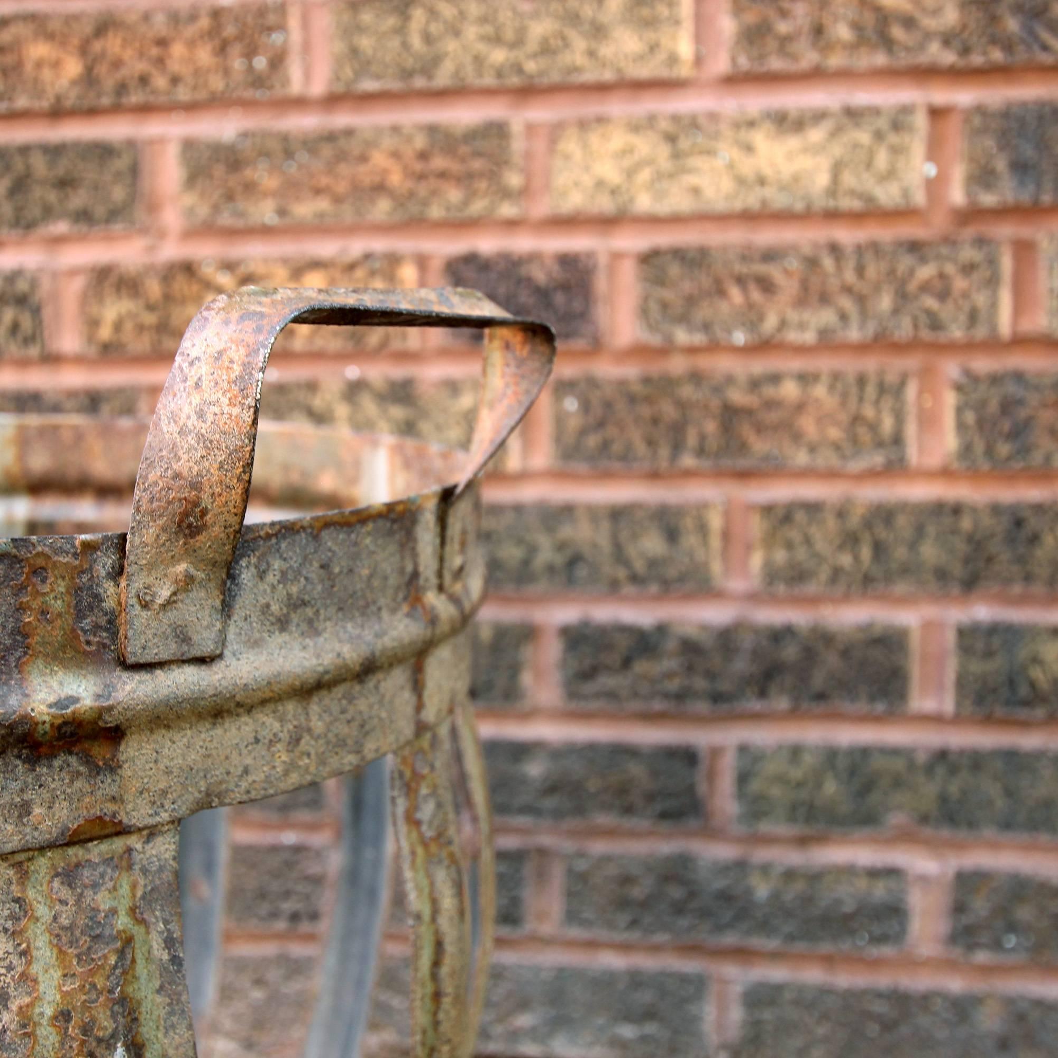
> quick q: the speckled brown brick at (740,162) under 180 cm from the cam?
Yes
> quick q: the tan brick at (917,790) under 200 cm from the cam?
Yes
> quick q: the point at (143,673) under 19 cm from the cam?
No
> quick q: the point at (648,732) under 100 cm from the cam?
Yes
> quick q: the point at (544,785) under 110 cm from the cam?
Yes
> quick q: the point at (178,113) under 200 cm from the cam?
Yes
